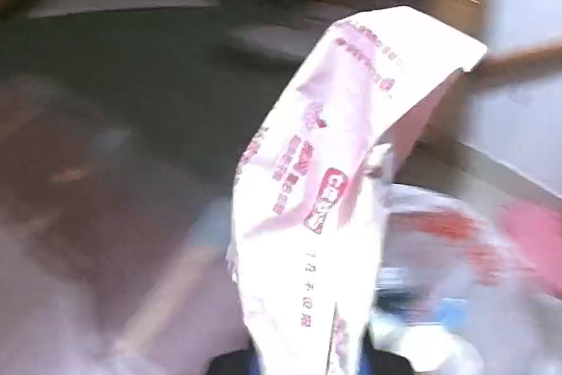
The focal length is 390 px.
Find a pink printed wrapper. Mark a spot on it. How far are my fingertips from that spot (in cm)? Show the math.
Where the fingertips would meet: at (307, 330), depth ≈ 13.1 cm
Pink printed wrapper: at (324, 226), depth ≈ 10.0 cm
Forward = object depth − fingertip depth = 10.0 − 13.1 = -3.1 cm
Right of the fingertips ≈ 0.4 cm
Down from the fingertips ≈ -3.5 cm
Total distance = √(forward² + right² + down²) = √((-3.1)² + 0.4² + (-3.5)²) = 4.7 cm
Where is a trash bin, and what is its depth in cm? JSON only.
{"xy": [533, 328], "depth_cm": 33.9}
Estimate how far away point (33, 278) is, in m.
0.298
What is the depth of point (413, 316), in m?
0.384
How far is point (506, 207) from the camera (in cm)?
117.6
